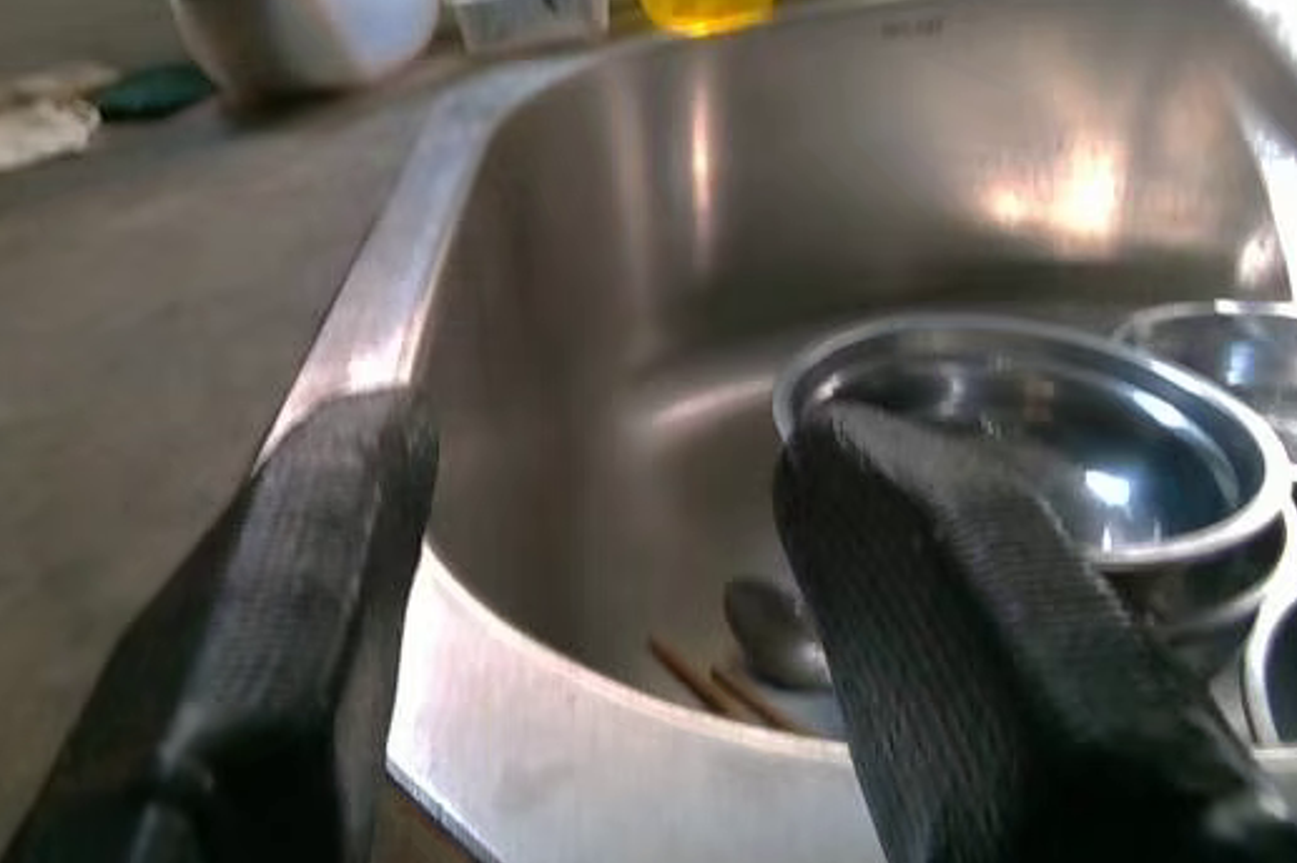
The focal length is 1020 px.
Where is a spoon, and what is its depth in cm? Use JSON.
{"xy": [768, 618], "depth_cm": 40.9}
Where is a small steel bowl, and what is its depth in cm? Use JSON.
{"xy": [1165, 477], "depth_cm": 37.3}
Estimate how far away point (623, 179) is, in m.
0.483
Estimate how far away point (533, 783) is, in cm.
12.6
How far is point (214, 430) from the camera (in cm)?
22.7
